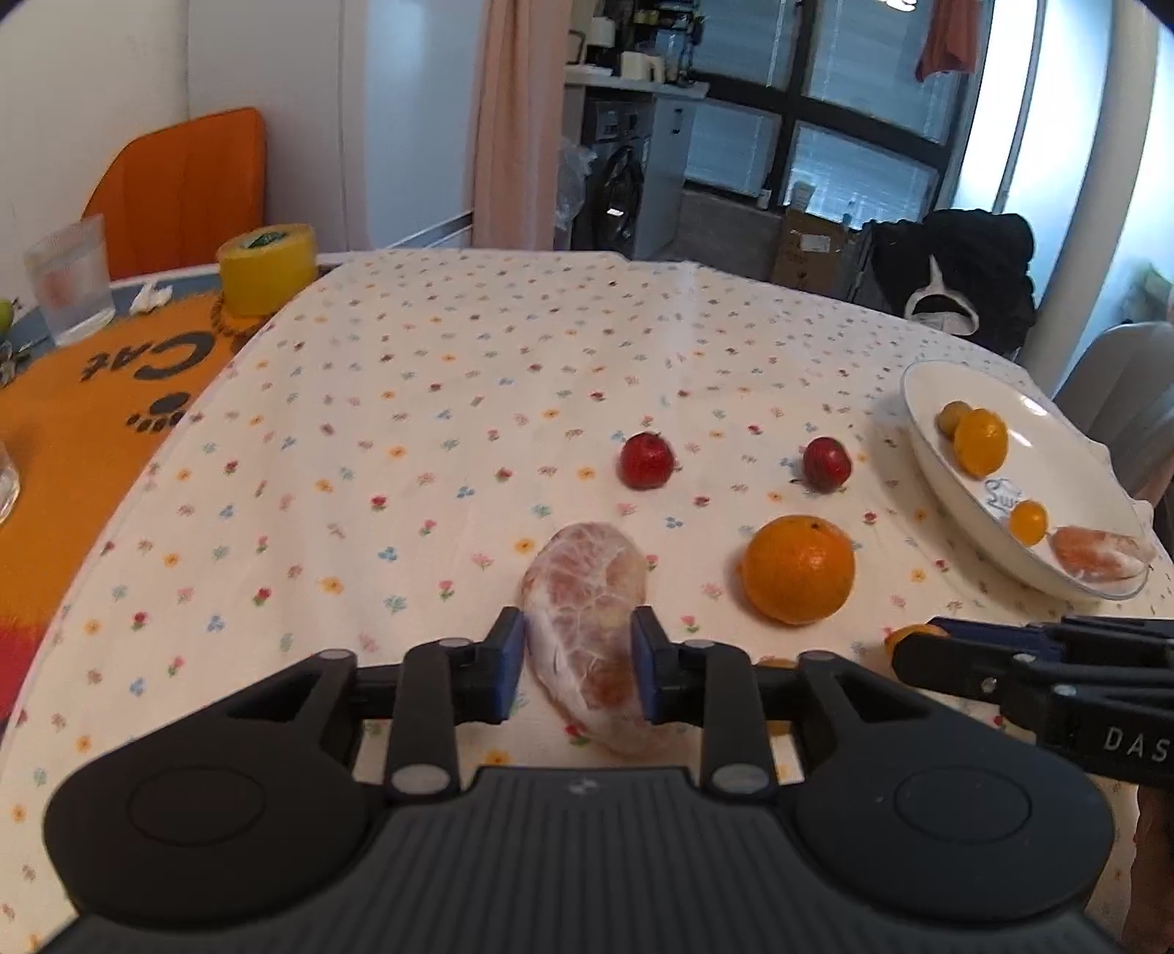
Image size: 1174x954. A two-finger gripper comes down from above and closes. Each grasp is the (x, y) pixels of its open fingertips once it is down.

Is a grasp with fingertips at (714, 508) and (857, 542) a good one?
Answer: No

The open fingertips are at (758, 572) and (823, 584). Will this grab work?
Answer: No

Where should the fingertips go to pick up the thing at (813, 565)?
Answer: [[697, 567], [873, 598]]

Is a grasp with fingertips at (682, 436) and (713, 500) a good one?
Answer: No

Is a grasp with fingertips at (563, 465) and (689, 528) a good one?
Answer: No

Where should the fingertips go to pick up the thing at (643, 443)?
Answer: [[584, 443], [707, 496]]

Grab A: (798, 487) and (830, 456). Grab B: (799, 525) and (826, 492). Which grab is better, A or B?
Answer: A

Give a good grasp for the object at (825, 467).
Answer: [[792, 449], [835, 501]]

